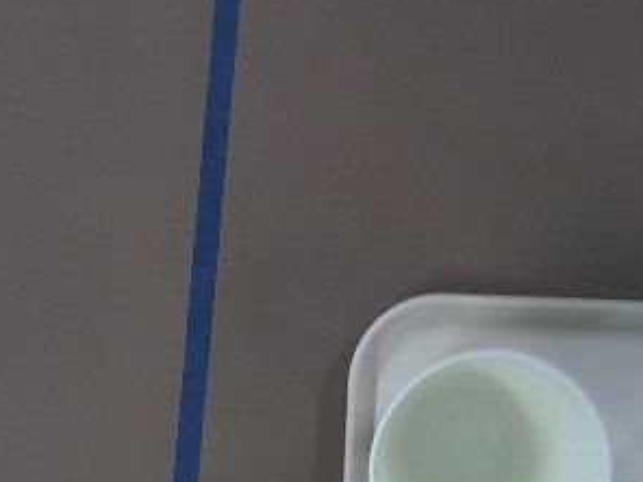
pixel (294, 176) depth ... 0.406 meters
pixel (292, 389) depth ... 0.399 meters
pixel (576, 430) depth ... 0.336 meters
pixel (357, 11) depth ... 0.412 meters
pixel (604, 70) depth ... 0.410 meters
pixel (70, 361) depth ... 0.400 meters
